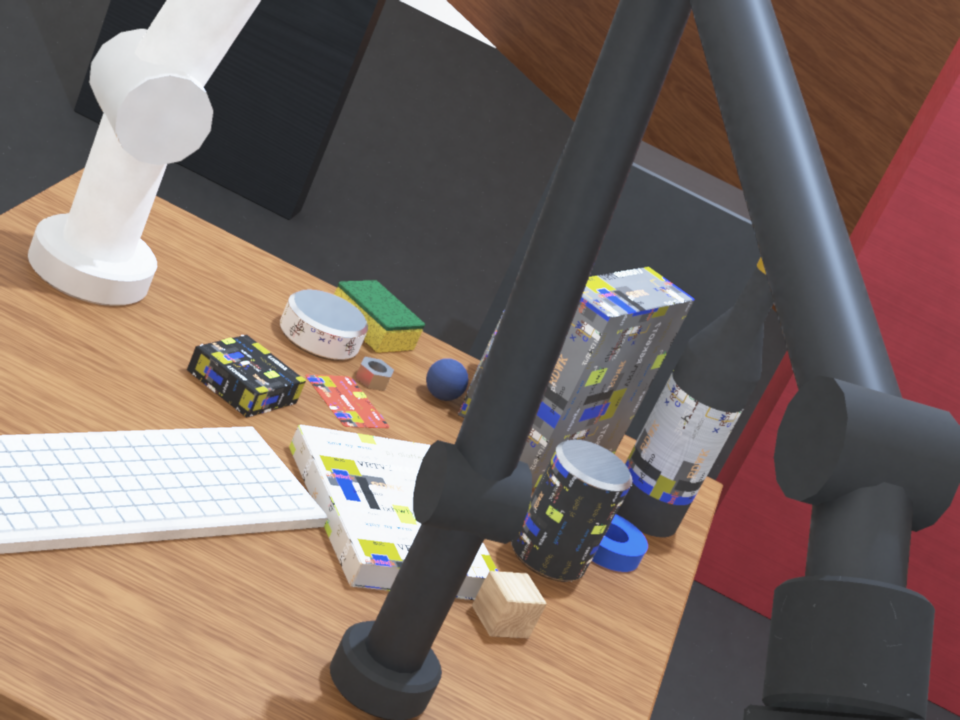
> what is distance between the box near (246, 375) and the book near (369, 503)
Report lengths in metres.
Roughly 0.19 meters.
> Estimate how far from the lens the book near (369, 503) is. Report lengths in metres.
Roughly 1.59 meters.
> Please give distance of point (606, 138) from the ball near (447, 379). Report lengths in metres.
Roughly 0.63 meters.
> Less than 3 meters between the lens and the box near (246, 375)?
Yes.
